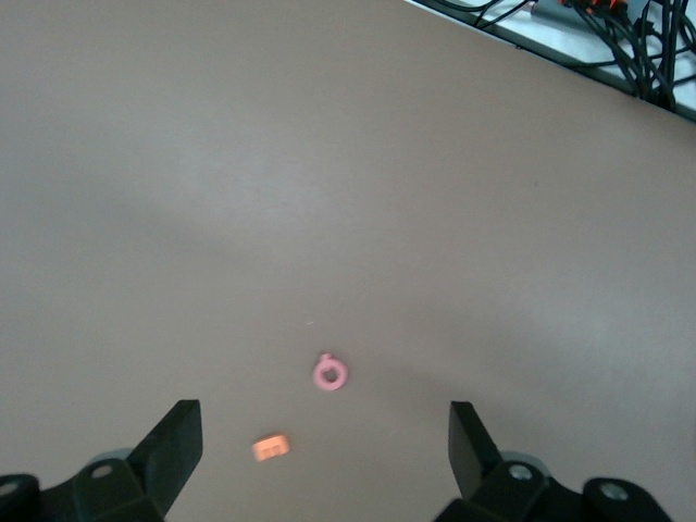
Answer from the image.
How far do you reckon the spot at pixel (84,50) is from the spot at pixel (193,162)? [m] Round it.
0.18 metres

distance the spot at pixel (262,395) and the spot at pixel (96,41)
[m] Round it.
0.43 metres

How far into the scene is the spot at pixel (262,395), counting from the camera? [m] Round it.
0.46 metres

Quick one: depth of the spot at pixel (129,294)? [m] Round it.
0.47 metres

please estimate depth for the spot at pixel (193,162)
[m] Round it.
0.46 metres

